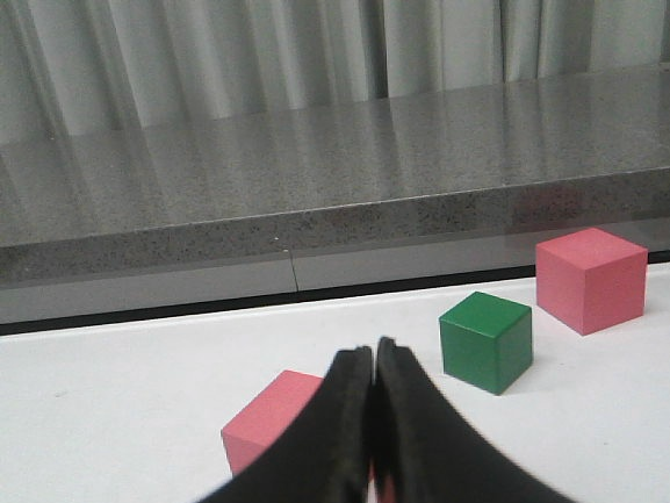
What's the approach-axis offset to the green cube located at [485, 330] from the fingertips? Around 249 millimeters.
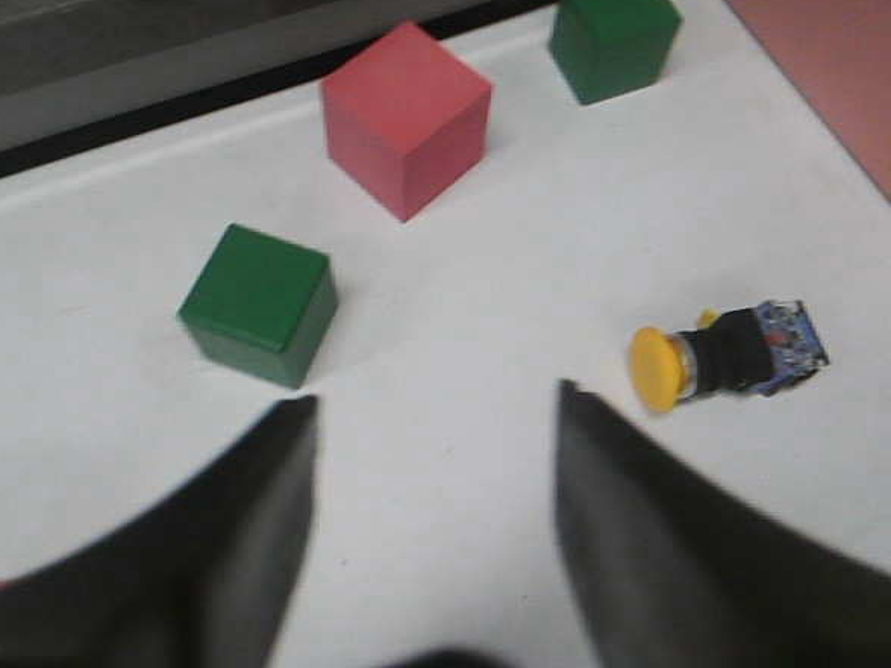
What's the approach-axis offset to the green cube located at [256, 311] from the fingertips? Around 185 millimeters.
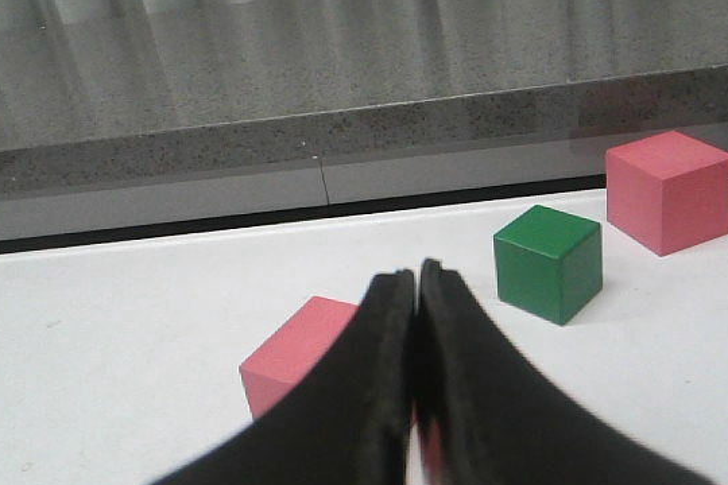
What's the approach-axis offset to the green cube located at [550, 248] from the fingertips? Around 250 millimeters.
